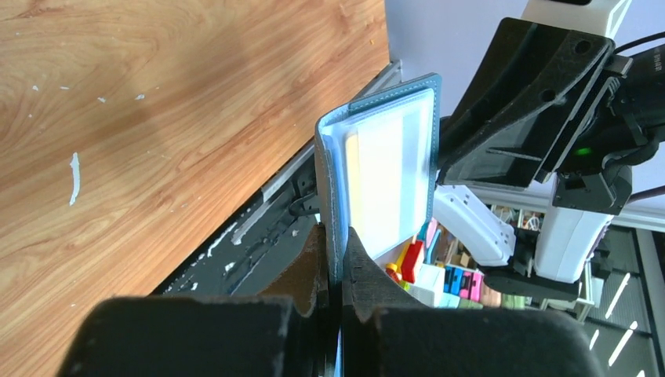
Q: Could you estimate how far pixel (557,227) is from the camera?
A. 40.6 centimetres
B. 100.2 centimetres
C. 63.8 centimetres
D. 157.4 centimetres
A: A
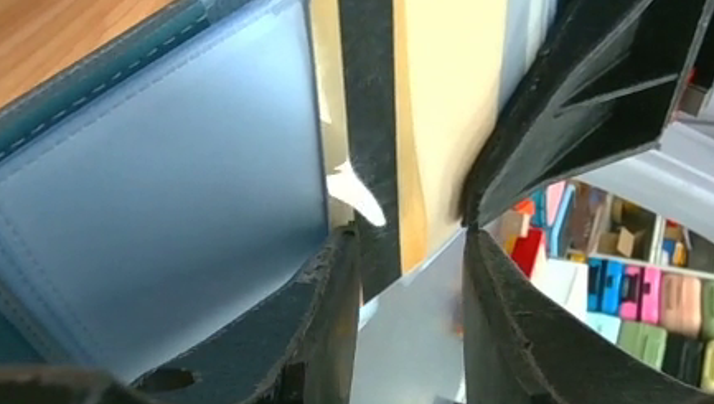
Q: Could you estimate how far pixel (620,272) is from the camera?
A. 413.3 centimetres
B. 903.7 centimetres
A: A
